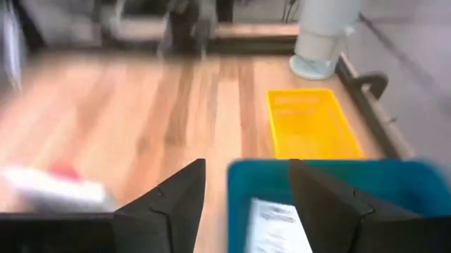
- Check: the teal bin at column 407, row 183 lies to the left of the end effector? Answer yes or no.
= No
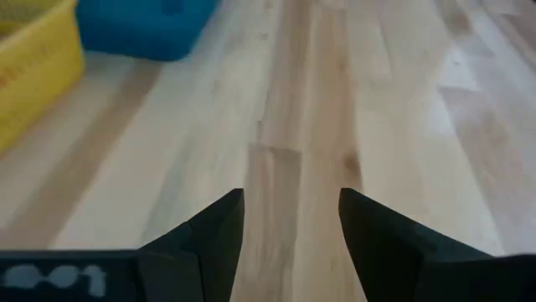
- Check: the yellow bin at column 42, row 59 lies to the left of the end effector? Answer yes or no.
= Yes
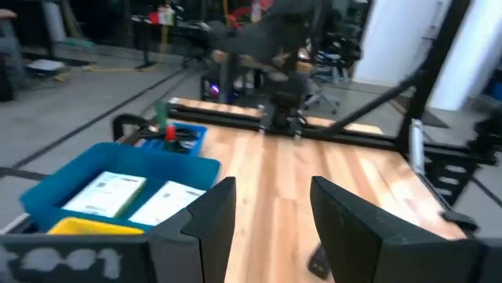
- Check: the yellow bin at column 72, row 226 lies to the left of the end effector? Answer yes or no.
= Yes
